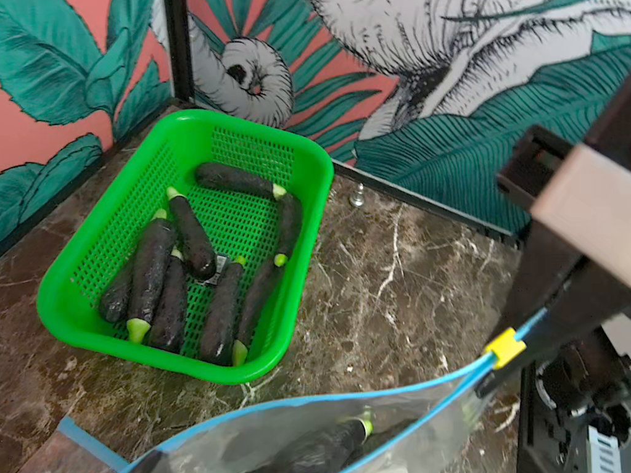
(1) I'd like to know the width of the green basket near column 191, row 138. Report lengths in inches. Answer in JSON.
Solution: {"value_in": 10.5}
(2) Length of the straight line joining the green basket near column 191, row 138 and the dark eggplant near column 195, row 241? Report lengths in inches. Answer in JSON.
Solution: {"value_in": 7.0}
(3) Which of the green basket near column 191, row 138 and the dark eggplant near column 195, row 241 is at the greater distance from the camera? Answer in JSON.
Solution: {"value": "green basket"}
